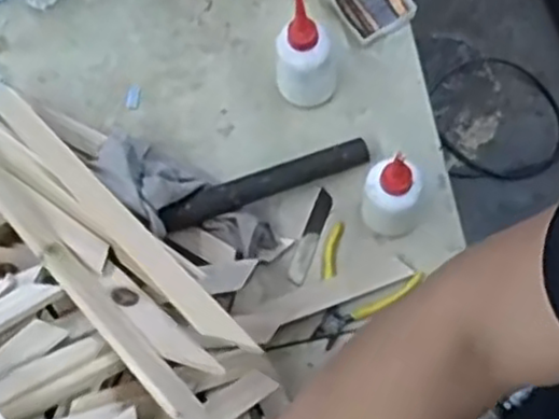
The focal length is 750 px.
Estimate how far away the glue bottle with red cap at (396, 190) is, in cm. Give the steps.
Opposite edges: (395, 154), (394, 237)
Physical size ≈ 8.0 cm
Size in the image = √((395 − 394)² + (237 − 154)²) = 83 px
Distance = focal length × physical size ÷ size in the image = 750 × 8.0 ÷ 83 = 72.3 cm
